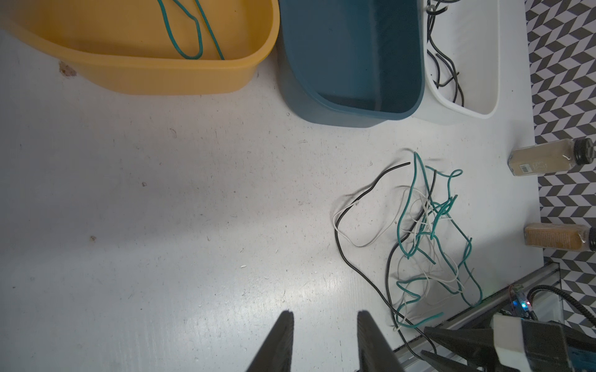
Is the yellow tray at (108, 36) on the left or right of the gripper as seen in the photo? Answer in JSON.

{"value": "left"}

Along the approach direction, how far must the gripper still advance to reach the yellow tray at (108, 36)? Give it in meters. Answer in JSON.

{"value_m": 0.156}

